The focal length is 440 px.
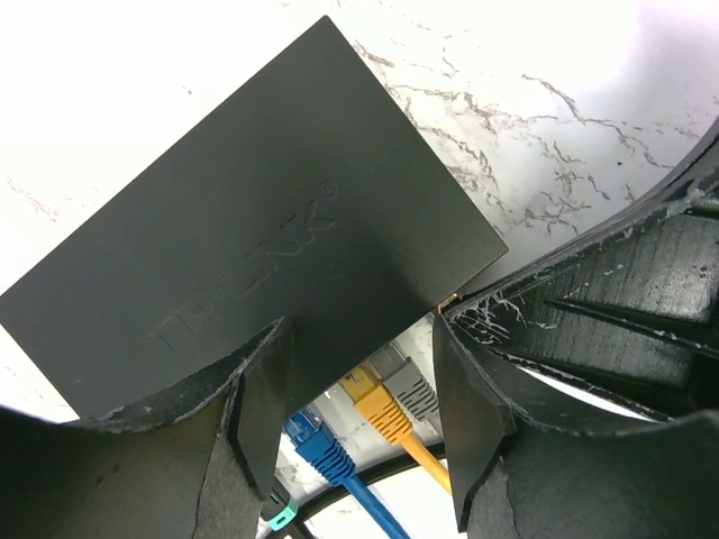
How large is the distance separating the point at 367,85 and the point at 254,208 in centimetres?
5.5

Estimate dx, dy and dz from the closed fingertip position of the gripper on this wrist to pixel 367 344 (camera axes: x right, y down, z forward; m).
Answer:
(0.002, 0.007, 0.003)

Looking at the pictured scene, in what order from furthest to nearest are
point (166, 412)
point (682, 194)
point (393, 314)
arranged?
point (393, 314), point (682, 194), point (166, 412)

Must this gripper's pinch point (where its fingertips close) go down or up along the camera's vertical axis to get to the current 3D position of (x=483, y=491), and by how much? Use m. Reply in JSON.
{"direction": "down", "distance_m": 0.024}

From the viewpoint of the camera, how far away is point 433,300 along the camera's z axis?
0.15m

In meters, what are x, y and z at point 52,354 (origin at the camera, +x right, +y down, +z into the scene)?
(-0.112, 0.030, 0.155)

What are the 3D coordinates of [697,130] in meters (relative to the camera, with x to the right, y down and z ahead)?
(0.127, -0.054, 0.166)

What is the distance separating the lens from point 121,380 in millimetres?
157

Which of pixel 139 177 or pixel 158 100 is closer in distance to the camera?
pixel 139 177

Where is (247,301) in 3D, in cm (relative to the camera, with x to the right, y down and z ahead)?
(-4.1, 1.1, 15.3)

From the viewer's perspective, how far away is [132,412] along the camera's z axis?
7.1 cm

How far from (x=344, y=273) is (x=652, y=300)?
0.304 ft

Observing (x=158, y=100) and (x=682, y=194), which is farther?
(x=158, y=100)

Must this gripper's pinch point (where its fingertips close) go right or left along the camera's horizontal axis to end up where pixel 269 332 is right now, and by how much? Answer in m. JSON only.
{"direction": "left", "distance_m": 0.026}

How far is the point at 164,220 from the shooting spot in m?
0.15

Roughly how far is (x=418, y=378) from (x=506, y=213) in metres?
0.07

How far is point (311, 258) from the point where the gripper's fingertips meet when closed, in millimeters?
28

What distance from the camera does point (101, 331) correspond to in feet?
0.51

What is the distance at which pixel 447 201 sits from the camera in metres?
0.15

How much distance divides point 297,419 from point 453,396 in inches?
3.08

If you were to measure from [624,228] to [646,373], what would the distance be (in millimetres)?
44

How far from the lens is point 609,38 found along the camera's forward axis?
165mm

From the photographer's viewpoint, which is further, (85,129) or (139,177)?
(85,129)

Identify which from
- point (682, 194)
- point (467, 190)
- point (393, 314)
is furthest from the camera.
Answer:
point (467, 190)

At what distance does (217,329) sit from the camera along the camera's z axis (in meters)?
0.15

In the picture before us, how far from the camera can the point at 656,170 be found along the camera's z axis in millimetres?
168

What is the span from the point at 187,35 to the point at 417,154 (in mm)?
105
